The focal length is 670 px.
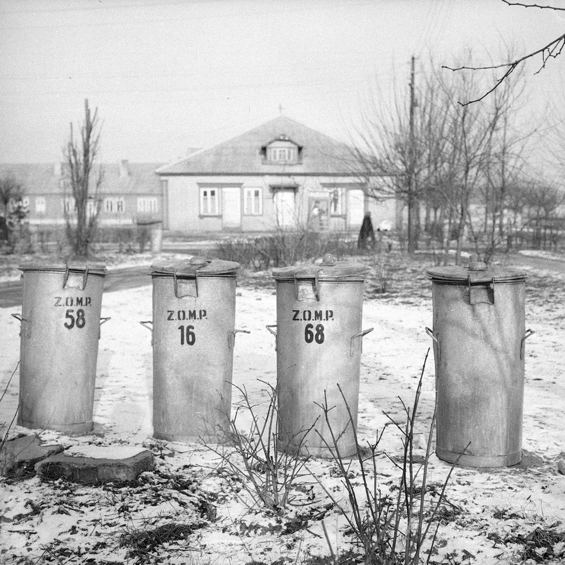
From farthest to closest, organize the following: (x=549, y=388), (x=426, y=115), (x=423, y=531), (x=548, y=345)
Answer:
(x=426, y=115), (x=548, y=345), (x=549, y=388), (x=423, y=531)

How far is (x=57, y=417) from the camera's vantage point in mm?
4457

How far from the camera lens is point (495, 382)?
3.85 m

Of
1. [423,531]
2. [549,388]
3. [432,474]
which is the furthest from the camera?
[549,388]

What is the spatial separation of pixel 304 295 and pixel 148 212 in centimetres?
5019

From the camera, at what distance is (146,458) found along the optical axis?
3643 mm

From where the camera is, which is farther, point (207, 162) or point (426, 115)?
point (207, 162)

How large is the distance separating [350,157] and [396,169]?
35.3 feet

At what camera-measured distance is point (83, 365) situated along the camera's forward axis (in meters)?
4.53

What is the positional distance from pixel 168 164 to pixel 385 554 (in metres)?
34.9

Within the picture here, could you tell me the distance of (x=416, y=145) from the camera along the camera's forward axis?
16.2 meters

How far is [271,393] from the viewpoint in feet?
17.2

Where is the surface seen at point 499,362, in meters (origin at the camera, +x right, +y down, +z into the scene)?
(1.24, 0.46, 3.84)

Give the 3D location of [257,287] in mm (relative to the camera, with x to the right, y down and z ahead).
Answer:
(-453, 90, 12047)

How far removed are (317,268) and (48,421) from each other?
206 centimetres

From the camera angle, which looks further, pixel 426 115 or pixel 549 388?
pixel 426 115

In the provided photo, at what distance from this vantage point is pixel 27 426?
447cm

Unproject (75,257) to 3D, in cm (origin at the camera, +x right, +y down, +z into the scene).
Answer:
(-550, -67, 1791)

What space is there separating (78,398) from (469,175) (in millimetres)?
9700

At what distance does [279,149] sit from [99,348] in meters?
28.9

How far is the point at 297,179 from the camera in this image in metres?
34.4

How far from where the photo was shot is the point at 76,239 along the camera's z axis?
18.2 metres

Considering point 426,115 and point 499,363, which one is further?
point 426,115
